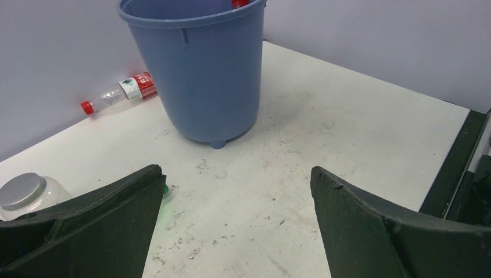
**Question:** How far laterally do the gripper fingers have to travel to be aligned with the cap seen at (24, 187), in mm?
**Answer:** That's 289 millimetres to the left.

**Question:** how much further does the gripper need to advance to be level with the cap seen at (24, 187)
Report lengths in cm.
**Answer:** About 7.7 centimetres.

